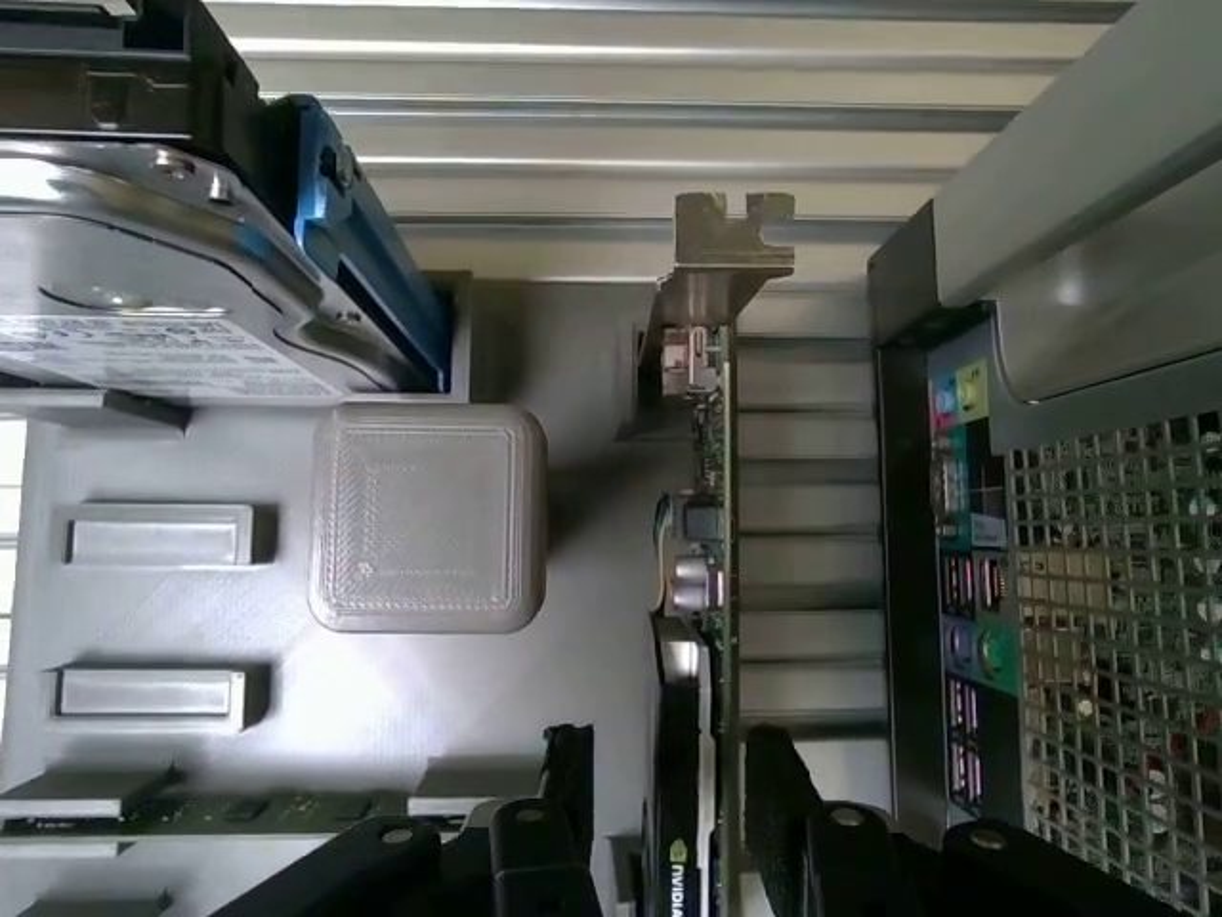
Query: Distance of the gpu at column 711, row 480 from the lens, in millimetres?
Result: 170 mm
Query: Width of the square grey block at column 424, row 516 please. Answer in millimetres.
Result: 29 mm
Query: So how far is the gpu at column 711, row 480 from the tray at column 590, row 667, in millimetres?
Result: 88 mm
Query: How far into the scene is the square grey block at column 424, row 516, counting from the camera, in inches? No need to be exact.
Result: 4 in
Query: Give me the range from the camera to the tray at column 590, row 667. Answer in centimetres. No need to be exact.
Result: 23 cm
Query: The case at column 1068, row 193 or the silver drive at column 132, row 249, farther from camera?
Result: the case
